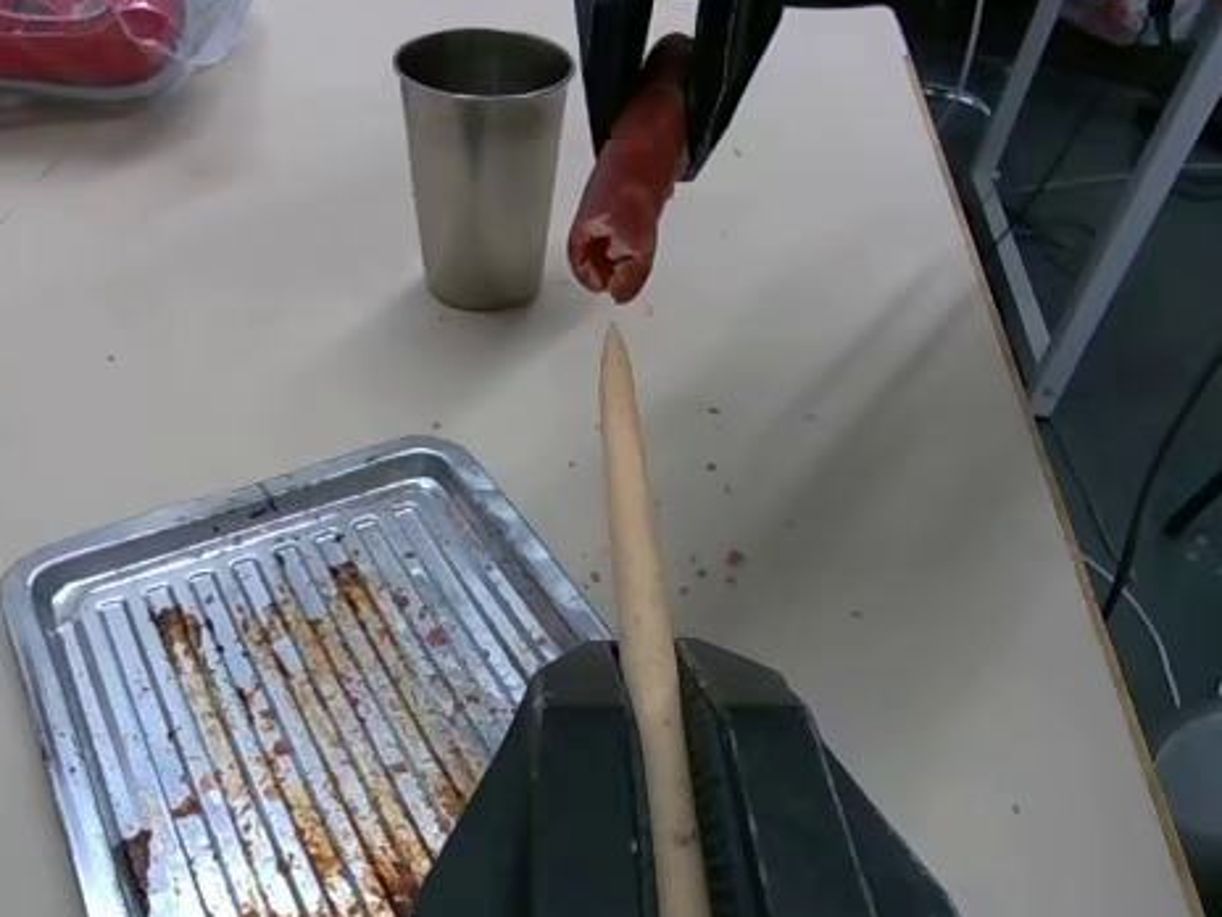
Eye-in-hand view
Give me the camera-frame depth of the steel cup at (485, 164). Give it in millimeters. approx. 348 mm
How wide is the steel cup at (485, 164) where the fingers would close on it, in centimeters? approx. 5.1 cm
